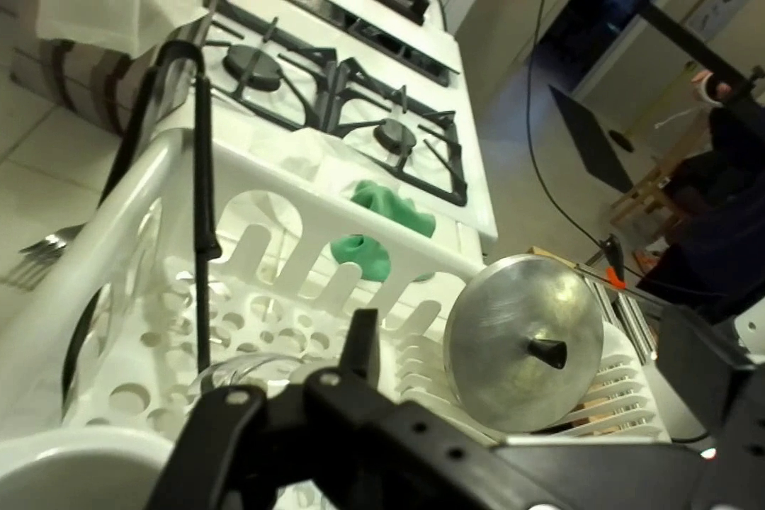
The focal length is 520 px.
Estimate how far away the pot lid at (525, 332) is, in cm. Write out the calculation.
Real size ≈ 15.5 cm
Edge pixels: (501, 431), (545, 256)
Size in pixels = √((545 - 501)² + (431 - 256)²) = 180 px
Depth = focal length · real size / size in pixels = 520 · 15.5 / 180 = 44.8 cm
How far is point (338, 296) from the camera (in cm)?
45.3
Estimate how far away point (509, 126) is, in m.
3.46
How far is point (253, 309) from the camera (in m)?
0.43
